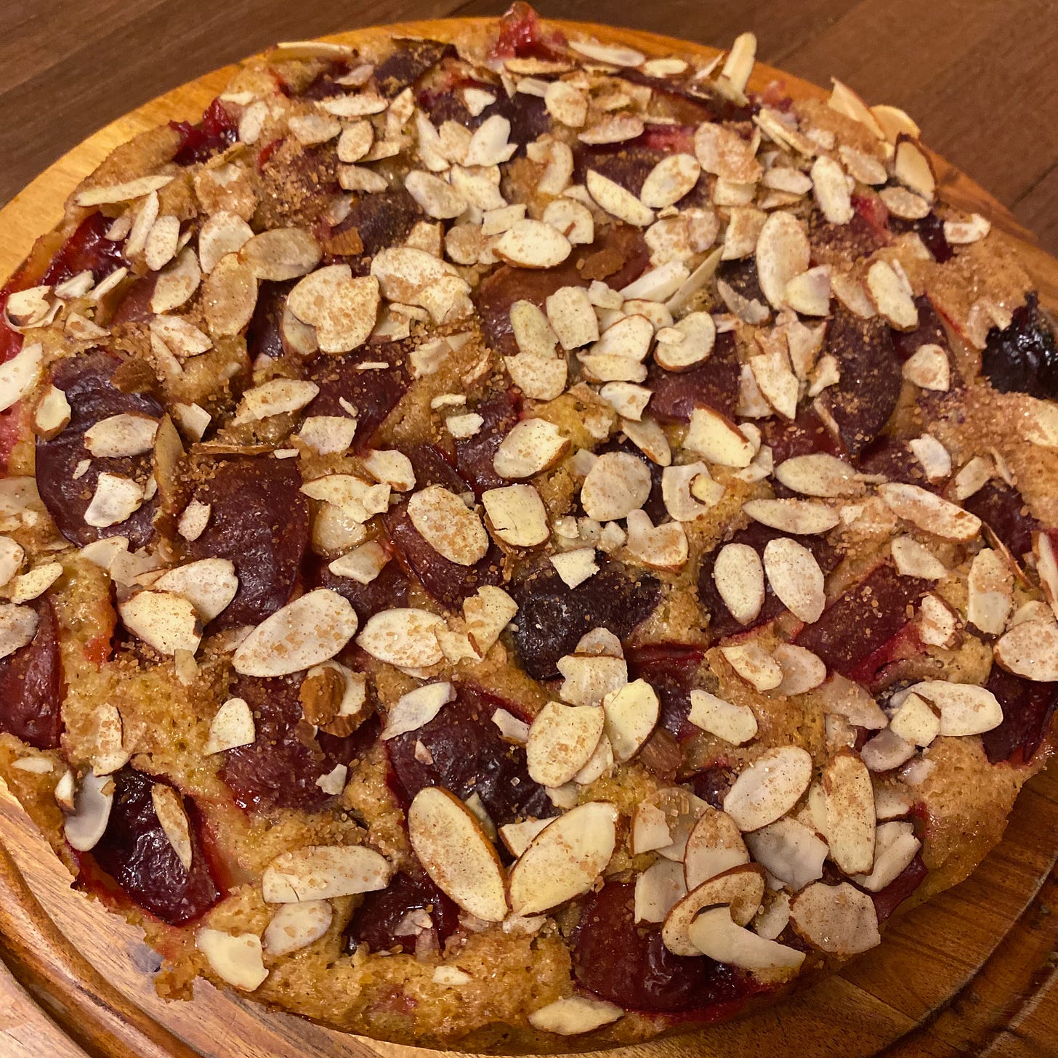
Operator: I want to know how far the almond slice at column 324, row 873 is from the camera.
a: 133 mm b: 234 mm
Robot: b
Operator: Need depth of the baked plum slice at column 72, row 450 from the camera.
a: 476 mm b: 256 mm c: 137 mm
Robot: b
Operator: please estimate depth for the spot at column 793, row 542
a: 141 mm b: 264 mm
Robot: b
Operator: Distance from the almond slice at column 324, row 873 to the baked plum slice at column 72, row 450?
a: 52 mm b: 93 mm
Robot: b
